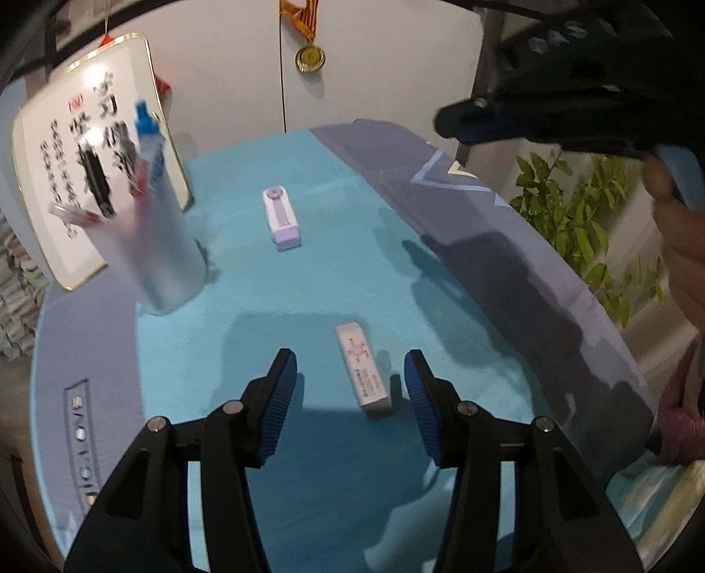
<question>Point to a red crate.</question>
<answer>I can't find the red crate in this picture.</answer>
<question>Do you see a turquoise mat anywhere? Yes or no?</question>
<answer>yes</answer>
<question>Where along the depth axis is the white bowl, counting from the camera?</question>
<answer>This image doesn't seem to have a white bowl in it.</answer>
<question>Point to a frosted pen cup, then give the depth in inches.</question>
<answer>(165, 256), 5.7 inches</answer>
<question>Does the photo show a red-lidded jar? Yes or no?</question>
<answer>no</answer>
